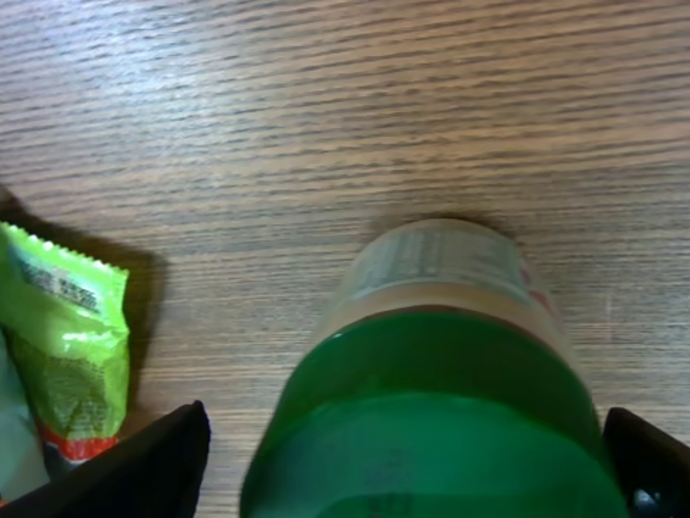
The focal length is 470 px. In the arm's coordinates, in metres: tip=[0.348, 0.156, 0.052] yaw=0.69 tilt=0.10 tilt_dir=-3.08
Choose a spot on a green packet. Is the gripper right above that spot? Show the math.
Green packet: pixel (55, 289)
Going straight down, the gripper lands at: (420, 295)
Offset right in the picture ≈ -0.124 m
Offset up in the picture ≈ 0.000 m
Picture right, in the arm's axes = (cos(yaw), sin(yaw)) = (cos(0.69), sin(0.69)) = (0.771, 0.637)
Picture up, in the arm's axes = (-sin(yaw), cos(yaw)) = (-0.637, 0.771)
Move = offset right × picture right + offset up × picture up = -0.124 × (0.771, 0.637) + 0.000 × (-0.637, 0.771) = (-0.096, -0.079) m
Target = tip + move = (0.348, 0.156) + (-0.096, -0.079) = (0.252, 0.077) m
Distance to move = √((-0.096)² + (-0.079)²) = 0.124 m
Lined up (within 0.02 m)? 0.124 ≥ 0.02, so no
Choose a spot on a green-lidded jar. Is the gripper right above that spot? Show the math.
Green-lidded jar: pixel (434, 425)
Going straight down, the gripper lands at: (420, 295)
Offset right in the picture ≈ 0.007 m
Offset up in the picture ≈ 0.021 m (measured in the arm's xy plane; from this camera angle, the point appears below the landing spot)
Picture right, in the arm's axes = (cos(yaw), sin(yaw)) = (cos(0.69), sin(0.69)) = (0.771, 0.637)
Picture up, in the arm's axes = (-sin(yaw), cos(yaw)) = (-0.637, 0.771)
Move = offset right × picture right + offset up × picture up = 0.007 × (0.771, 0.637) + 0.021 × (-0.637, 0.771) = (-0.008, 0.021) m
Target = tip + move = (0.348, 0.156) + (-0.008, 0.021) = (0.340, 0.177) m
Distance to move = √((-0.008)² + 0.021²) = 0.022 m
Lined up (within 0.02 m)? 0.022 ≥ 0.02, so no
